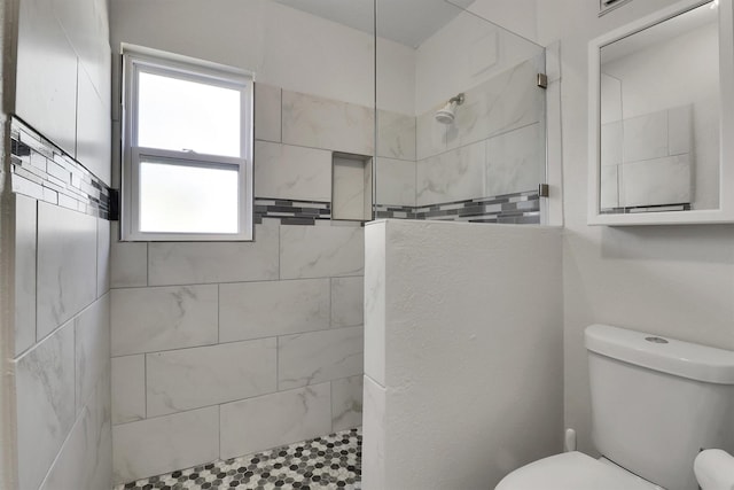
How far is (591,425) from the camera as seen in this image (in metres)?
1.41

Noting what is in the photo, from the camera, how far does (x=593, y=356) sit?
1202 mm

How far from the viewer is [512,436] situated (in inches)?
52.3

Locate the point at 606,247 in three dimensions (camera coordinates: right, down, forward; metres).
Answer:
(0.98, 0.01, 1.35)

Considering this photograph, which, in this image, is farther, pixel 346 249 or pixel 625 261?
pixel 346 249

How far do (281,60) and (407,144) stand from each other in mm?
999

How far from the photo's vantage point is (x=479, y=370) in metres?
1.24

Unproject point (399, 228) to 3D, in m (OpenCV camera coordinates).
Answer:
(0.11, -0.05, 1.07)

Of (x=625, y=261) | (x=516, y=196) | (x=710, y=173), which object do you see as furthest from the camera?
(x=516, y=196)

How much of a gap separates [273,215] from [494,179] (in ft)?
3.92

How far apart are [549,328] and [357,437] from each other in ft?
4.18

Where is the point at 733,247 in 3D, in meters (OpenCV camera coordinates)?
(1.15, 0.01, 1.03)

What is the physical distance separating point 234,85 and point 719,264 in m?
2.29

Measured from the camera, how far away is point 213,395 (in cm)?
172

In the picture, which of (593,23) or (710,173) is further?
(593,23)

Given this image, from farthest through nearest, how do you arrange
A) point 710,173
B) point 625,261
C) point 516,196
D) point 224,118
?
point 224,118
point 516,196
point 625,261
point 710,173

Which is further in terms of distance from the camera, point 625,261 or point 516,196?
point 516,196

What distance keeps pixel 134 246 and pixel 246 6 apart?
56.0 inches

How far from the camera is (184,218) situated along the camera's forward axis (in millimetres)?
1771

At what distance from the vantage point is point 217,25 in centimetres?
176

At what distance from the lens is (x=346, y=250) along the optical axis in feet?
6.84

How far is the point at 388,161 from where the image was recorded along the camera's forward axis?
4.78ft

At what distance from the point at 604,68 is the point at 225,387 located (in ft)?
7.38
